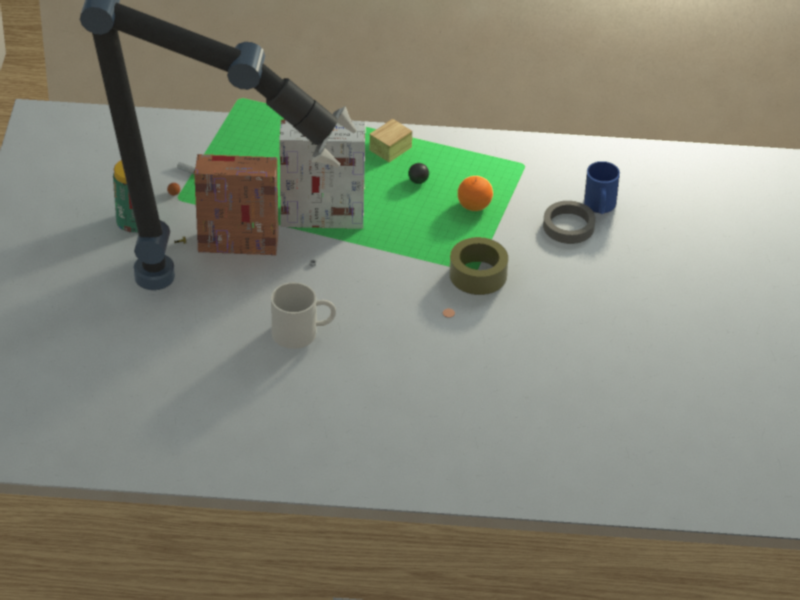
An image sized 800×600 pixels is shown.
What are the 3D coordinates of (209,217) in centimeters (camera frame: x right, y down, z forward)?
(-36.1, -15.6, 459.5)

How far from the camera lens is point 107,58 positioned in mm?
4221

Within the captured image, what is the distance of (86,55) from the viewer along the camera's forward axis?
5.311 m

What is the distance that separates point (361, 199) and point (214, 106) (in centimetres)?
82.8

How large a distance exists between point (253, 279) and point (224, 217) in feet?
0.426

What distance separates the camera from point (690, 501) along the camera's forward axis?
166.28 inches

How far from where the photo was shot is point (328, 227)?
15.473ft

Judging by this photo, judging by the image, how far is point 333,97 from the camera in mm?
5342

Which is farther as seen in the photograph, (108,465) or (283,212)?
(283,212)

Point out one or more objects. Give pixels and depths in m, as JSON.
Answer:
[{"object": "mug", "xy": [602, 186], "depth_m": 4.720}, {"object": "box", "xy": [322, 183], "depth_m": 4.638}]

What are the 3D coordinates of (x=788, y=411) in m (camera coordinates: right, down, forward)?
(0.702, 0.202, 4.387)

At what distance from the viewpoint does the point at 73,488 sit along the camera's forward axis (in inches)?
165.91

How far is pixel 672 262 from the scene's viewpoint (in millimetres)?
4669

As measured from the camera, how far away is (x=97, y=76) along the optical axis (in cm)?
534.9

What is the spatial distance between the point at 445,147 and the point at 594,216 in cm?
36.8

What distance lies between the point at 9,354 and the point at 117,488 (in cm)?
39.5

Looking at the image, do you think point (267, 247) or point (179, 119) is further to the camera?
point (179, 119)

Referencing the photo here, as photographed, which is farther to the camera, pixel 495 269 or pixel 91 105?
pixel 91 105
